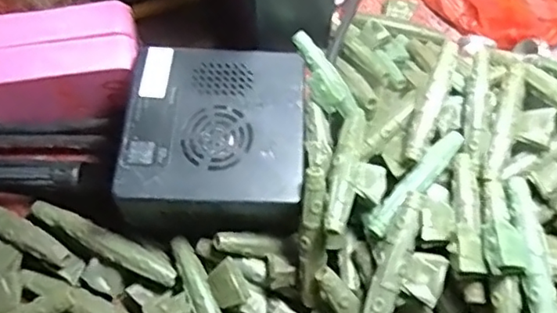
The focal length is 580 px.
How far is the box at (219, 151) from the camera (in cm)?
25.5
